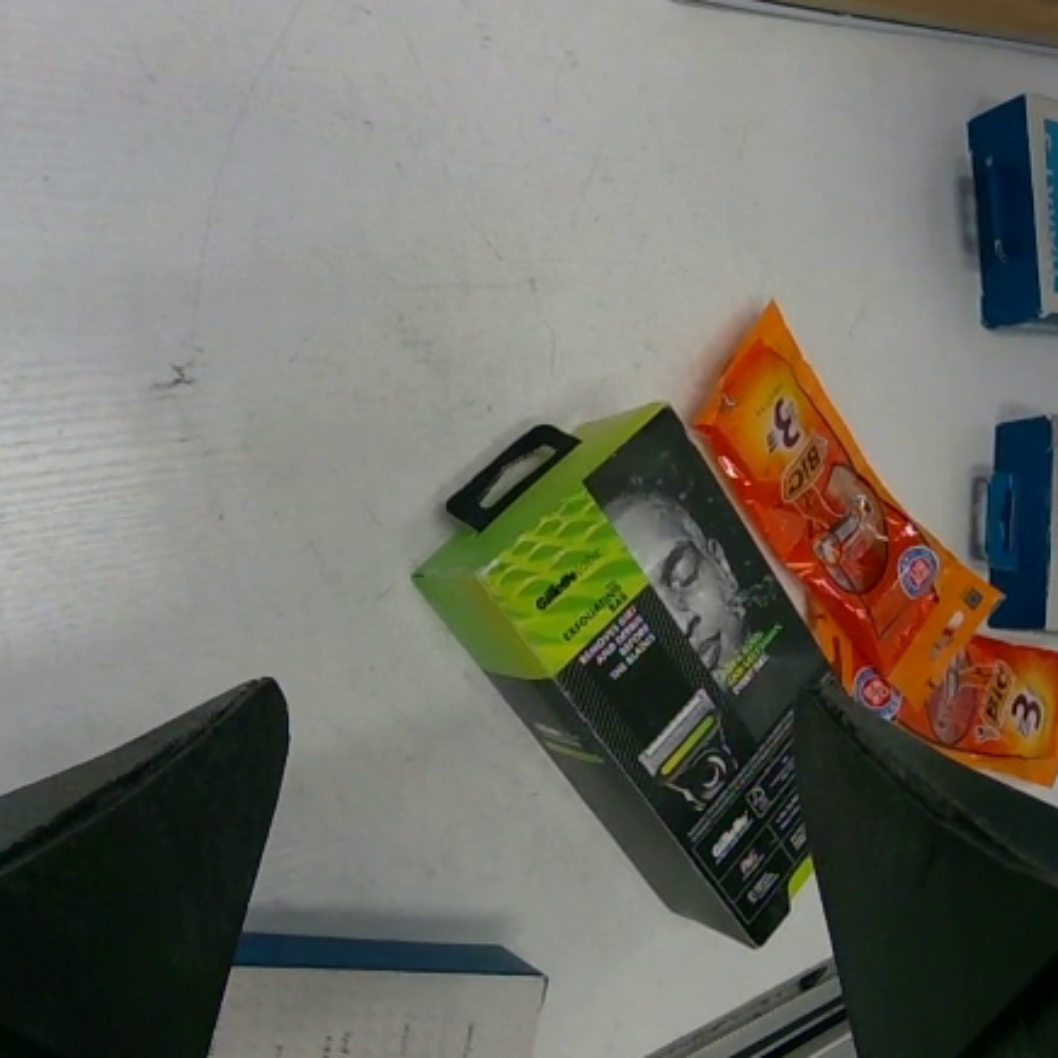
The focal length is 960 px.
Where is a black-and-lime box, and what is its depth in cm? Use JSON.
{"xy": [610, 590], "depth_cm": 31.8}
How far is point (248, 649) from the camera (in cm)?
31.0
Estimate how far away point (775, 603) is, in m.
0.356
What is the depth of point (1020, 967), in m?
0.075
